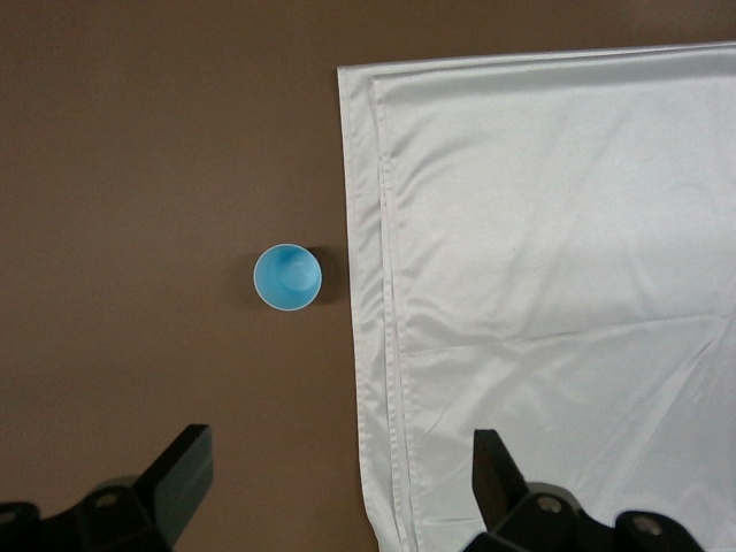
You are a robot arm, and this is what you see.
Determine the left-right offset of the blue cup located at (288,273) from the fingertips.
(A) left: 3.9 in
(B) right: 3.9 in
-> A
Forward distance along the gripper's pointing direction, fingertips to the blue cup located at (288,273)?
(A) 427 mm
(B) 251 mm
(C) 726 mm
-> A
